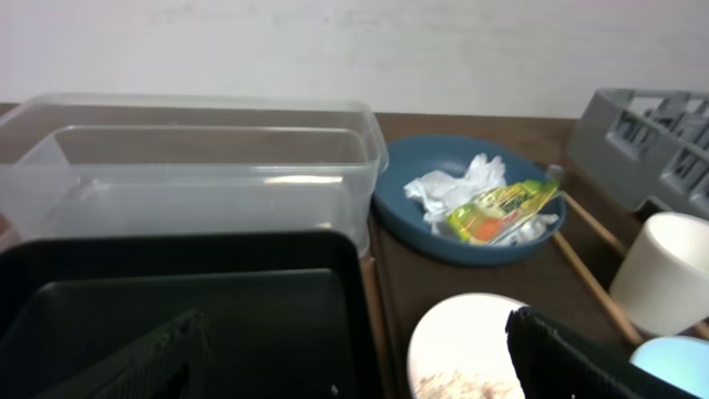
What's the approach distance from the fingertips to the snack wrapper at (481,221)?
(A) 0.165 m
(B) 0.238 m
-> (B) 0.238 m
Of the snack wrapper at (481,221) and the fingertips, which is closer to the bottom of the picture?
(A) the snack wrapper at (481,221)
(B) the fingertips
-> (B) the fingertips
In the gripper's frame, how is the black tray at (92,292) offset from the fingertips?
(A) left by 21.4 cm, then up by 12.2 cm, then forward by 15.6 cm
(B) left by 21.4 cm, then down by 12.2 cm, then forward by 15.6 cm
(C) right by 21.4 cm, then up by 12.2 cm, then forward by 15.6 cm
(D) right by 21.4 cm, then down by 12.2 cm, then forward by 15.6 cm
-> (B) left by 21.4 cm, then down by 12.2 cm, then forward by 15.6 cm
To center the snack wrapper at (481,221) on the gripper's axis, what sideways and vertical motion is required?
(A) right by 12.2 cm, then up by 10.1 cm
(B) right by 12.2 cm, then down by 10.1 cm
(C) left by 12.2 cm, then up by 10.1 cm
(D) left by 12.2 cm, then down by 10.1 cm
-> (B) right by 12.2 cm, then down by 10.1 cm
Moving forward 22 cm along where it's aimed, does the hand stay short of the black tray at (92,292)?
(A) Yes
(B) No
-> (B) No
